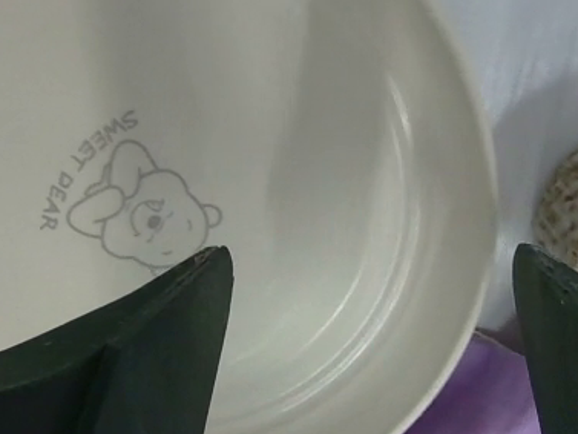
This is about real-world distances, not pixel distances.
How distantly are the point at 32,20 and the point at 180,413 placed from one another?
111 millimetres

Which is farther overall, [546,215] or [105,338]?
[546,215]

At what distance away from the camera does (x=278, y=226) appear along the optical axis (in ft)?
0.598

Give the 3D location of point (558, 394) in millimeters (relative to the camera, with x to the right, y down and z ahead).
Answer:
(51, 34, 110)

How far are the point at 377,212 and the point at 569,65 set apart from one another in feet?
0.228

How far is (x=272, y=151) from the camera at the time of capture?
6.84 inches

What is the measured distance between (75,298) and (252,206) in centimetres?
6.4

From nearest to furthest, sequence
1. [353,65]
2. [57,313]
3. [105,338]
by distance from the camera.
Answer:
1. [105,338]
2. [353,65]
3. [57,313]

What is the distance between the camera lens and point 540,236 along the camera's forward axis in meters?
0.174

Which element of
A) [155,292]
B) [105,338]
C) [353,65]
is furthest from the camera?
[353,65]

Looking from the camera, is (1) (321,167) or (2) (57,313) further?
(2) (57,313)

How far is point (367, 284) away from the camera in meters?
0.188

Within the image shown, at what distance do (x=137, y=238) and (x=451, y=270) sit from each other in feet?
0.314

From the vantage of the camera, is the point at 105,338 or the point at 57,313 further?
the point at 57,313

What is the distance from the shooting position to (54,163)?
0.180 metres

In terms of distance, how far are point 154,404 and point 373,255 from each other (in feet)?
0.309

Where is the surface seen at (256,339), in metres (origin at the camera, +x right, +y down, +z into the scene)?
(-0.010, 0.039, 0.197)

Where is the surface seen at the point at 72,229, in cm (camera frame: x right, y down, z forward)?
(-6.3, 0.3, 18.7)

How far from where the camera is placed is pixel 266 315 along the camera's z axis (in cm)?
19.4

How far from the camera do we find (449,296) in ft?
0.592

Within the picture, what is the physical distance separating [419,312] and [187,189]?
0.080 metres

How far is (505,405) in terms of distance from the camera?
203 millimetres

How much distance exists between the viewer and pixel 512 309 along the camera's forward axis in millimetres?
188
